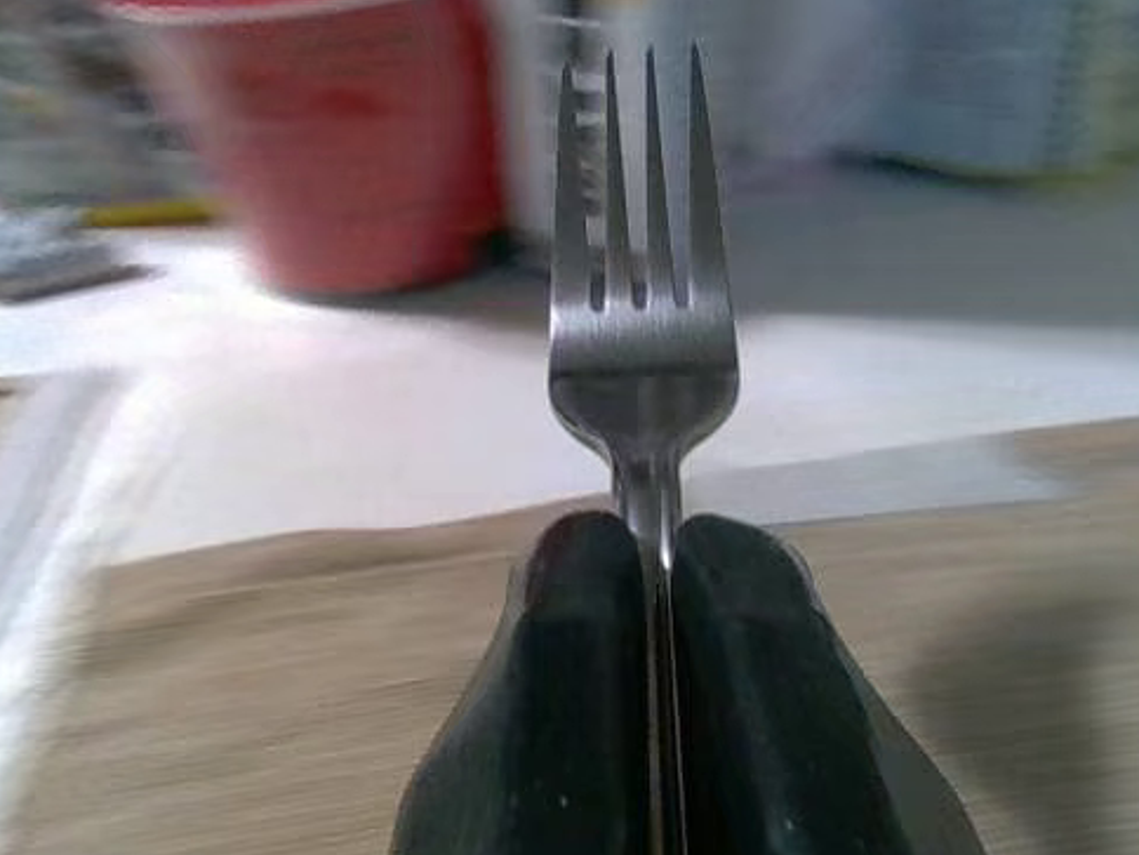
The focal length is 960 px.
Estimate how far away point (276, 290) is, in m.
0.289
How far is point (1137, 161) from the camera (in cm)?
27.7
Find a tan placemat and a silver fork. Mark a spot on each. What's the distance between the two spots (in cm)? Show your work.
Tan placemat: pixel (1097, 655), depth ≈ 14.4 cm
Silver fork: pixel (643, 385), depth ≈ 12.5 cm
Offset in the image plane ≈ 8.1 cm
Depth offset = 14.4 - 12.5 = 1.9 cm
Total distance = sqrt(offset in the image plane^2 + depth offset^2) = sqrt(8.1^2 + 1.9^2) = 8.3 cm
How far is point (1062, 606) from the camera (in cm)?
15.3
